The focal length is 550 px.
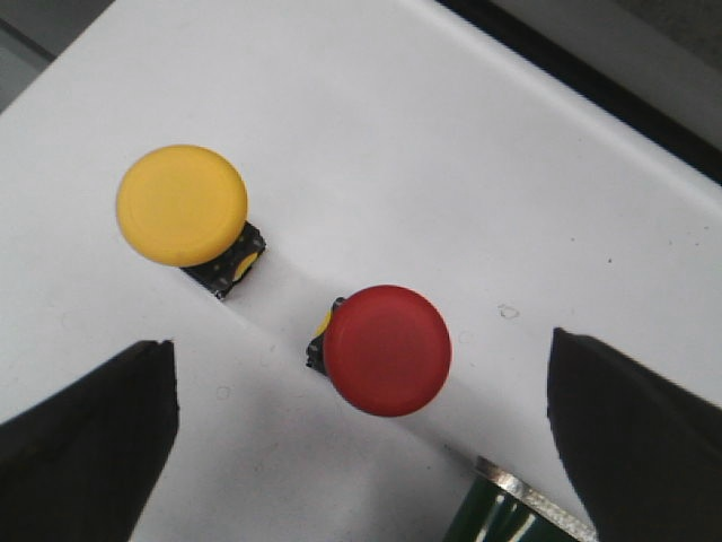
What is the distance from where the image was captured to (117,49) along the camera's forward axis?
0.259 meters

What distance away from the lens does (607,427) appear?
0.090 meters

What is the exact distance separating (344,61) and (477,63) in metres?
0.068

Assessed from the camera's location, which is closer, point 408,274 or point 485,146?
point 408,274

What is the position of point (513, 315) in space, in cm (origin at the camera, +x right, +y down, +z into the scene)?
(6.9, 3.1, 25.2)

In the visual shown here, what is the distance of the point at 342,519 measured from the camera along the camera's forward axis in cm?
22.2

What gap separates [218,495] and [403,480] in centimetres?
7.4

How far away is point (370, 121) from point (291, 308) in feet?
0.319

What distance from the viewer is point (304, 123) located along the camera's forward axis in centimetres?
26.2

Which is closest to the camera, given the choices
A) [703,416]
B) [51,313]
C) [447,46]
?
[703,416]

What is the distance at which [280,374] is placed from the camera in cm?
23.2

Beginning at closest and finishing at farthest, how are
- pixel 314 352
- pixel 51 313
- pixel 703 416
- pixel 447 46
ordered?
1. pixel 703 416
2. pixel 314 352
3. pixel 51 313
4. pixel 447 46

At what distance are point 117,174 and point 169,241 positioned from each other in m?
0.098

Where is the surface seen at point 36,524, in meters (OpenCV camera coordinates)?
(-0.038, 0.032, 0.065)

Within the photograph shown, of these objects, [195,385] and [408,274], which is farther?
[408,274]

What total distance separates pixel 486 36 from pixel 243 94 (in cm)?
12.8

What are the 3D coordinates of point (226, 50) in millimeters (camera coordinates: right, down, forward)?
(-65, -94, 266)

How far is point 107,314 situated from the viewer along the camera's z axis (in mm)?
229

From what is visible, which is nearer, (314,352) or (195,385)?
(314,352)

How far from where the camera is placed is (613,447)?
0.089 metres

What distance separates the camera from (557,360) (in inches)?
4.28

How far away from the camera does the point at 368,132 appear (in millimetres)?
265

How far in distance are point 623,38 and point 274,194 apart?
0.172 m
